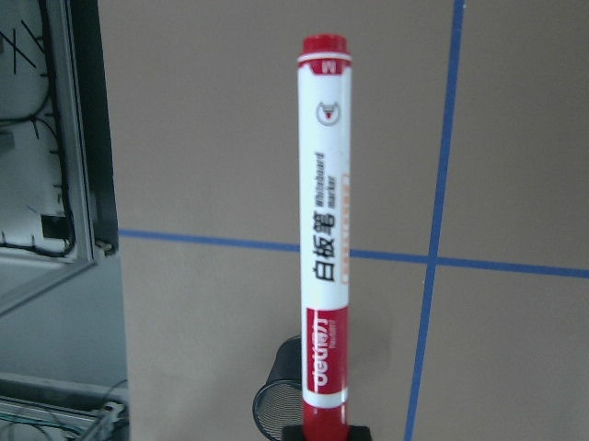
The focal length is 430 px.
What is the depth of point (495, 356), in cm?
52.5
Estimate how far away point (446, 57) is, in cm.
44.2
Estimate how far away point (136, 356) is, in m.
0.63
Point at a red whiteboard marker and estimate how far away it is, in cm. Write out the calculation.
Position in the image: (324, 60)
Opposite edges: (300, 237), (348, 237)
Apparent size = 348 - 300 = 48 px
Physical size ≈ 1.4 cm
Depth = focal length · physical size / apparent size = 430 · 1.4 / 48 = 12.5 cm
